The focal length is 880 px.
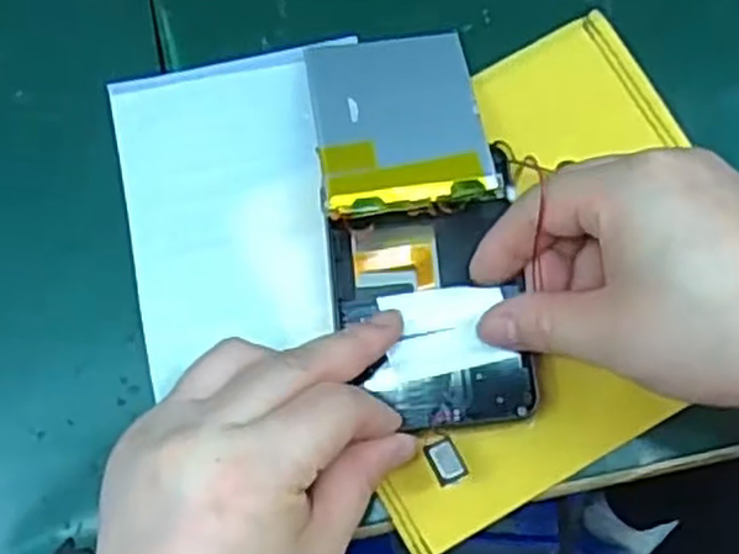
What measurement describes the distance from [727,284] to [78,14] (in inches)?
10.90

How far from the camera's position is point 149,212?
34.7 cm

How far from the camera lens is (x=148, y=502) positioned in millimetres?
261

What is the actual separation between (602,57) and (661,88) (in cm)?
2.7

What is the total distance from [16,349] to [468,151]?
187mm

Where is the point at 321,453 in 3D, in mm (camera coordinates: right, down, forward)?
(-15, 54, 267)

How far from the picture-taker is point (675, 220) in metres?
0.254

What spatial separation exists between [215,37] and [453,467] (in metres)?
0.199

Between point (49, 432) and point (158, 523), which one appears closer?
point (158, 523)

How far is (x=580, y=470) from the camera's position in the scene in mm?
318

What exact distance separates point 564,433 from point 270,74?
7.14 inches

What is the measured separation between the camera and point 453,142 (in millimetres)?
329

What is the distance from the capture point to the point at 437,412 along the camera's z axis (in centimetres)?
31.5

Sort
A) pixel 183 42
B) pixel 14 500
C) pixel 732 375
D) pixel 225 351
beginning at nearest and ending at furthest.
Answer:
pixel 732 375 → pixel 225 351 → pixel 14 500 → pixel 183 42

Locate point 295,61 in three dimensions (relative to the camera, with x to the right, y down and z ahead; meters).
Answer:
(-0.029, -0.086, 0.358)

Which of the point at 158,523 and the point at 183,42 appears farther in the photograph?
the point at 183,42

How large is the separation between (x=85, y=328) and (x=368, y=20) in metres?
0.167

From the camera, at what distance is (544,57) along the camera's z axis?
35.9 centimetres

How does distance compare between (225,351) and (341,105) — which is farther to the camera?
(341,105)

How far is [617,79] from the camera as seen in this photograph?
35.2cm

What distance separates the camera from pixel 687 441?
322mm

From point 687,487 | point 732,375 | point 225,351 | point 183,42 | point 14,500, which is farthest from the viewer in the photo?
point 687,487

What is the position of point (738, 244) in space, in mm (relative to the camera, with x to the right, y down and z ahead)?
(106, -9, 250)
